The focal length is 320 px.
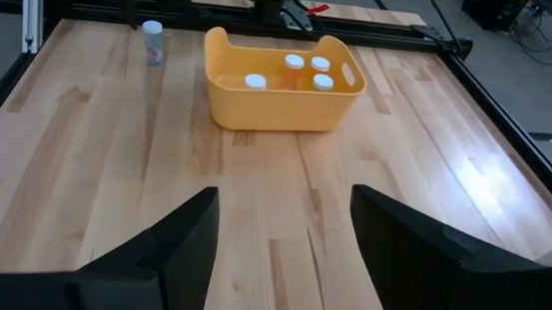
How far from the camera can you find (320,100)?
1.272ft

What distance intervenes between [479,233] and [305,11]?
0.47 m

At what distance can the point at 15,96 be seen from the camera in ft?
1.29

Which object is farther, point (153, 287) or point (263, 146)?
point (263, 146)

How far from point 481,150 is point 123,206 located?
491 mm

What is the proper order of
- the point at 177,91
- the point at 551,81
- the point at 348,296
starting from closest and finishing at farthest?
1. the point at 348,296
2. the point at 177,91
3. the point at 551,81

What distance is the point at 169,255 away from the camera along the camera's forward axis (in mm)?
62

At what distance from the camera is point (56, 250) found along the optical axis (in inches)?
11.16

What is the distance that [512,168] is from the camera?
1.563 feet

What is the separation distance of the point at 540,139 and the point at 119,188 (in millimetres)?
2415

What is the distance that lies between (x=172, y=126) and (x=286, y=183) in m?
0.16

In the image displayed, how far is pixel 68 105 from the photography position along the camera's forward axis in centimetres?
40.1

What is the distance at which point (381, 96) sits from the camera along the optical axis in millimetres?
540

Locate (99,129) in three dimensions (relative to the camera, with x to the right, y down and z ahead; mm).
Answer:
(-215, -32, 385)

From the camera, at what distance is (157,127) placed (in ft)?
1.33

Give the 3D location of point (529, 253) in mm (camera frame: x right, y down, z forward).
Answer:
(287, 112, 382)

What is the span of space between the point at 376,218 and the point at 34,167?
374 millimetres

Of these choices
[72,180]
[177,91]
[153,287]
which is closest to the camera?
[153,287]

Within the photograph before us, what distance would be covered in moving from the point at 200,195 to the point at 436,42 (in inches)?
28.13

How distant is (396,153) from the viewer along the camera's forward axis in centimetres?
45.5

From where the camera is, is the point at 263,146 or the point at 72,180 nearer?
the point at 72,180

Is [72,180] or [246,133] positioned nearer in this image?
[72,180]

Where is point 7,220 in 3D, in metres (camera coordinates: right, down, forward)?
(-0.250, 0.061, 0.292)
